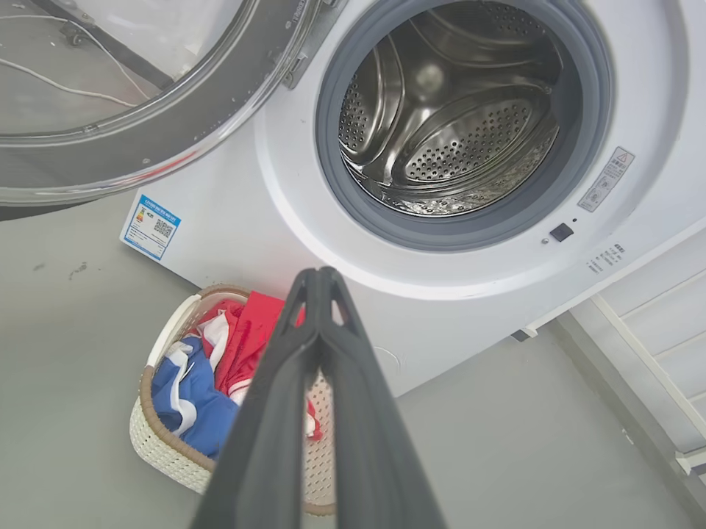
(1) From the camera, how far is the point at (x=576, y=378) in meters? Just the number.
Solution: 1.515
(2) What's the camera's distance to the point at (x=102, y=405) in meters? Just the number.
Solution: 0.456
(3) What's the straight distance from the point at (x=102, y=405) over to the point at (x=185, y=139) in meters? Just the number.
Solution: 0.392
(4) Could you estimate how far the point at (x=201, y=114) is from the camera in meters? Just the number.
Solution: 0.278
